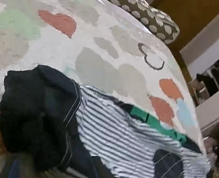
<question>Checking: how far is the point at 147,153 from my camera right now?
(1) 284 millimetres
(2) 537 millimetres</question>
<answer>1</answer>
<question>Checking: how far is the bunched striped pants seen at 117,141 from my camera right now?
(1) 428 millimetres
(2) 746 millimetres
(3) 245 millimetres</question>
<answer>3</answer>
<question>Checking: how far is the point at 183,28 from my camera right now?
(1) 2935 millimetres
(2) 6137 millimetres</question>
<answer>1</answer>
